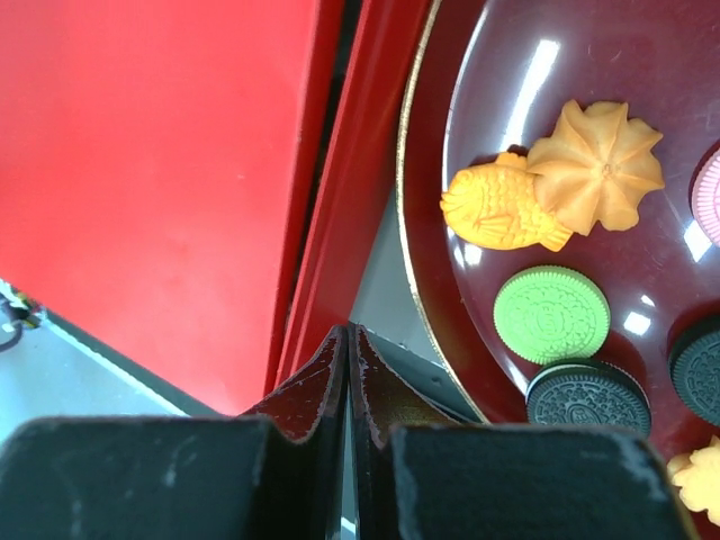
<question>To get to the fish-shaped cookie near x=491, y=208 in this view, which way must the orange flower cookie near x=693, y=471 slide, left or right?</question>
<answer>Left.</answer>
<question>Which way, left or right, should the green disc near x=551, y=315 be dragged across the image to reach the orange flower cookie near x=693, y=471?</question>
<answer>Right.</answer>
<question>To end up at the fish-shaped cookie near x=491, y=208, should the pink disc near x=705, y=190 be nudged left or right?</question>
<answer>Left.</answer>
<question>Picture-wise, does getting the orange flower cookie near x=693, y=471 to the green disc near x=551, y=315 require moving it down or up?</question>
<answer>Up.</answer>
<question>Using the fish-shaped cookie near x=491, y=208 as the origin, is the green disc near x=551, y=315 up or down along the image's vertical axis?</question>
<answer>Down.</answer>
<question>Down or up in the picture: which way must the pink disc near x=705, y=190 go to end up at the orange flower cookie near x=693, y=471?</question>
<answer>Down.</answer>
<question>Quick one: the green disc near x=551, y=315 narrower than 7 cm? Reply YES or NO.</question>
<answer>YES.</answer>
